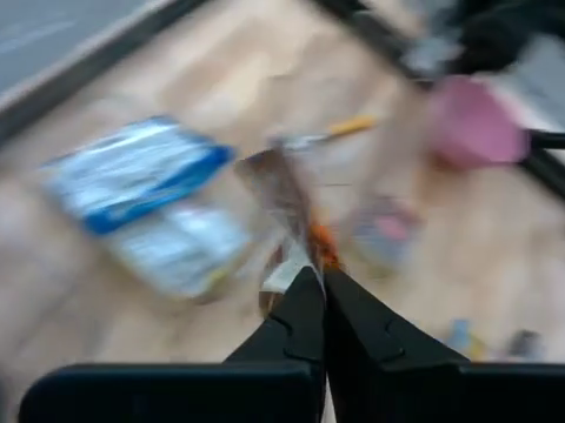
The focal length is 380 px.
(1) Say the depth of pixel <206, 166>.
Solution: 0.347m
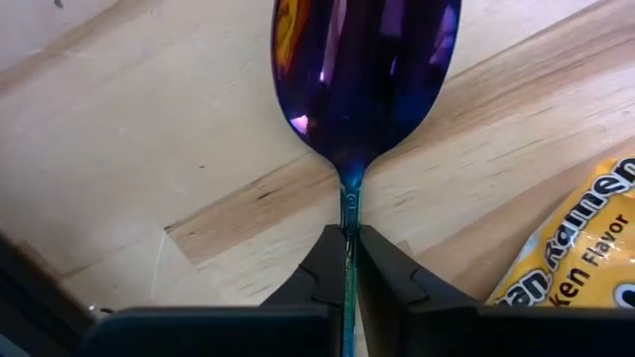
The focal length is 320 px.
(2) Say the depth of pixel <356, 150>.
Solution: 0.086m
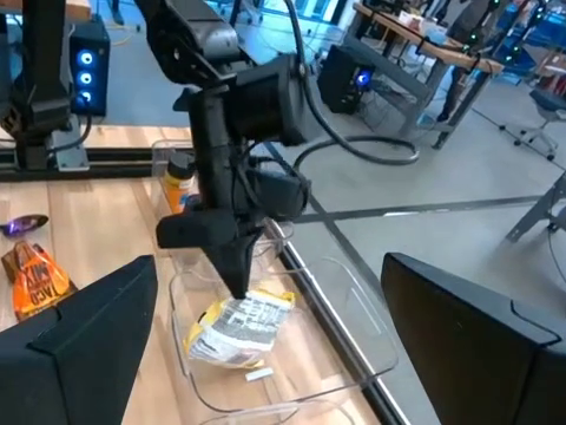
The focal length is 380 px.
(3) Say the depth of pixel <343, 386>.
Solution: 0.527m
